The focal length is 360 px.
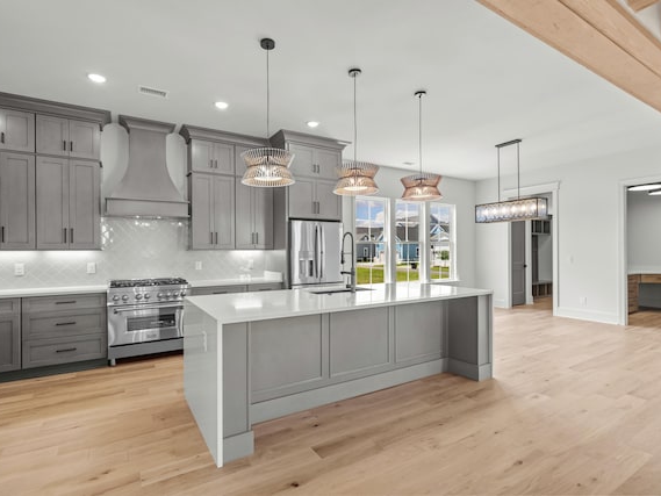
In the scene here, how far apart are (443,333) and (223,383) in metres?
2.40

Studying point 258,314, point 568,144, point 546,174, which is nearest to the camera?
point 258,314

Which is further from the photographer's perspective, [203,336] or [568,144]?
[568,144]

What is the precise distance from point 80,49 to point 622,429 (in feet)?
16.2

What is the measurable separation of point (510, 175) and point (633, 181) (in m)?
2.05

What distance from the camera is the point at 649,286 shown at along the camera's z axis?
7889 mm

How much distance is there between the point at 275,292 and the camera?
3.28 m

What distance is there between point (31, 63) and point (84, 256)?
7.15 feet

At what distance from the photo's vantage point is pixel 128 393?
10.6 ft

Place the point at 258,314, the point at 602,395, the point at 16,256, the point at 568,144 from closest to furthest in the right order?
the point at 258,314 < the point at 602,395 < the point at 16,256 < the point at 568,144

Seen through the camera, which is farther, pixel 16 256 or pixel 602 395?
pixel 16 256

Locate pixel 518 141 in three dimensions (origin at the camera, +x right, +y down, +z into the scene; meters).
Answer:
(2.71, -1.54, 5.34)

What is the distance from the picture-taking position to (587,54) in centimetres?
215

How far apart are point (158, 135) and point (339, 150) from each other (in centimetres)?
245

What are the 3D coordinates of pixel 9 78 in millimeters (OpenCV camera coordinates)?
(-2956, -1562, 3238)

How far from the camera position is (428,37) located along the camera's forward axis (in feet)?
8.95

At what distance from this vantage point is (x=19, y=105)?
366cm

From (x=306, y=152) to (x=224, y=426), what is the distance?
372cm

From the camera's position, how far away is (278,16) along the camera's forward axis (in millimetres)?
2456

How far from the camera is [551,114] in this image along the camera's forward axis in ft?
14.2

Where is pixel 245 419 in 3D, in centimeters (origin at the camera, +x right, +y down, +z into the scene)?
(-53, 108, 225)

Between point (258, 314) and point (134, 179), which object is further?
point (134, 179)

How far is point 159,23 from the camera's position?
2500 millimetres
